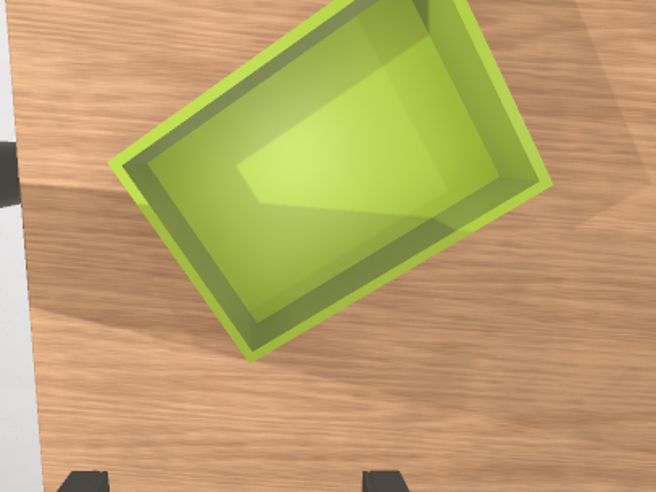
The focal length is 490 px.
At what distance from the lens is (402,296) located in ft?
1.252

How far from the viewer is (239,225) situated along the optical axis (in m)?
0.358

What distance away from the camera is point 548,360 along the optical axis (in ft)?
1.318

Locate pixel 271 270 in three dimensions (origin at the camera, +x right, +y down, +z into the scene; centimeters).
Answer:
(-4.3, 1.9, 36.6)

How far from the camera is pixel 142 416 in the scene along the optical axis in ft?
1.253

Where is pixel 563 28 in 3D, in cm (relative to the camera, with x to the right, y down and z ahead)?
(15.1, -13.9, 35.7)

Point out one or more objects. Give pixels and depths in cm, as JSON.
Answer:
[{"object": "bin", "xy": [337, 155], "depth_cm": 35.5}]

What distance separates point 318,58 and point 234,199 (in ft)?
0.354

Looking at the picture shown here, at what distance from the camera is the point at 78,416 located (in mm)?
377

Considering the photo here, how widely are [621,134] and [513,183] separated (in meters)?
0.096

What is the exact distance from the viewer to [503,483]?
0.420 m

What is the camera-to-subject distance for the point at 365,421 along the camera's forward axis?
1.309ft

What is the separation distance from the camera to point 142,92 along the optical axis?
1.111 feet
